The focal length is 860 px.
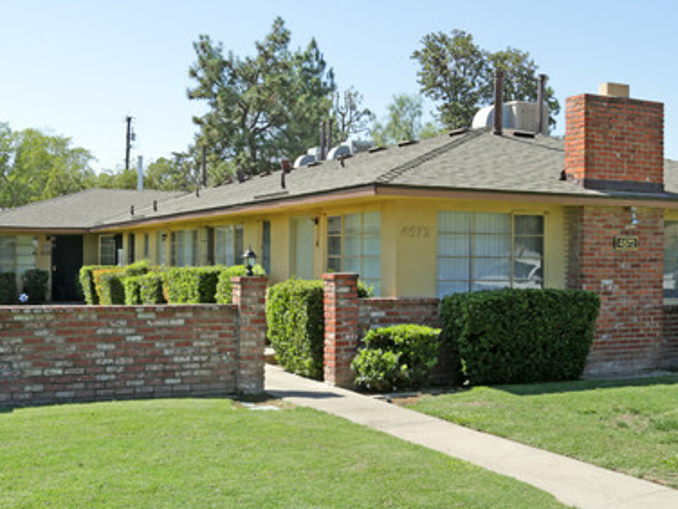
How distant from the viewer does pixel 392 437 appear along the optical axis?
8246 millimetres

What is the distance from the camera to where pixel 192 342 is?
419 inches

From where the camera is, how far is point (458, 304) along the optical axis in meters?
11.5

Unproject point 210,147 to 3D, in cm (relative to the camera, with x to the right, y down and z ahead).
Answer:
(-788, -660, 5350)

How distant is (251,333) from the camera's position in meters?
10.8

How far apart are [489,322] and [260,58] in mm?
45103

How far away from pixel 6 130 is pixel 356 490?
66.6 meters

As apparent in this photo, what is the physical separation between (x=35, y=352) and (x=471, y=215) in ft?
20.9

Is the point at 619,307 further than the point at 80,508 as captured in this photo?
Yes

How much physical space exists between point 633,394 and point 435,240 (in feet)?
11.9

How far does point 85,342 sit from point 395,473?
15.9 ft

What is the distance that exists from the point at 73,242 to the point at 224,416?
25.0 m

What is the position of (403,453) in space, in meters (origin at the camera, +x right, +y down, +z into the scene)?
(0.56, 1.73, 7.46)

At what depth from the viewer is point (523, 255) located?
13.2 meters

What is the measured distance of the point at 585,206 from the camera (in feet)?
42.3

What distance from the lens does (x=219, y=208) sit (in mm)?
18639

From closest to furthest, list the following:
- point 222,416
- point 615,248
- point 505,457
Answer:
1. point 505,457
2. point 222,416
3. point 615,248

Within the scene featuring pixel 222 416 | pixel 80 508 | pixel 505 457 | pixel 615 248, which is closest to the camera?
pixel 80 508

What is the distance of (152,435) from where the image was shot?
313 inches

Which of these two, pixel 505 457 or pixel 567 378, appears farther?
pixel 567 378

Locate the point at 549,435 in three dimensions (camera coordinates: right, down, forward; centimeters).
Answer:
(206, 178, 830)

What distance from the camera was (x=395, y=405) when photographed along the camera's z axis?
10286 millimetres

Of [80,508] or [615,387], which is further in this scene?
[615,387]
